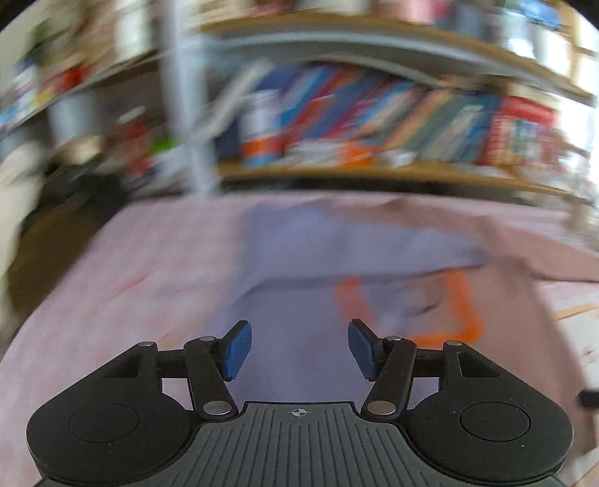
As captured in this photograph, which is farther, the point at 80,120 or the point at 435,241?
the point at 80,120

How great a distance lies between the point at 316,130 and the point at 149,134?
42.2cm

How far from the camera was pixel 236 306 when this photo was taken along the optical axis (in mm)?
270

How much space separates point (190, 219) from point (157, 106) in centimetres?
46.4

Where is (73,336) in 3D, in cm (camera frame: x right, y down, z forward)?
(-26.7, 9.2, 23.8)

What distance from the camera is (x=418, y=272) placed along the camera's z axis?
11.82 inches

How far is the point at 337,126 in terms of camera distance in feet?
1.685

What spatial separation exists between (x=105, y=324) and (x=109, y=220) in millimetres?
309

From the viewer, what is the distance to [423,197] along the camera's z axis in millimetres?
485

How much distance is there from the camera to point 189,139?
17.75 inches

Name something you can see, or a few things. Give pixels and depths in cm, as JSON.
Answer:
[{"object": "sweater", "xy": [299, 255], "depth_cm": 33.1}, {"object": "lilac sleeve", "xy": [359, 244], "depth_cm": 34.7}, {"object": "table", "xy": [142, 270], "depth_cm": 33.6}, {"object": "bookshelf", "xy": [374, 172], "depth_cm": 50.7}]

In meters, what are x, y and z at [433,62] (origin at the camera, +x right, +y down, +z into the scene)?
(0.333, -0.491, 0.515)

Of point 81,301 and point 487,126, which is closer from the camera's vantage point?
point 81,301

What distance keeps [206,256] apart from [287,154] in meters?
0.274

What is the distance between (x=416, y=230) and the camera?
1.209 ft

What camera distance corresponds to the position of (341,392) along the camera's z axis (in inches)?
7.58

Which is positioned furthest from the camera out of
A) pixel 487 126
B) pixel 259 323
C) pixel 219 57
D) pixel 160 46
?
pixel 219 57

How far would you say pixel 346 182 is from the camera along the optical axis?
57.9 centimetres
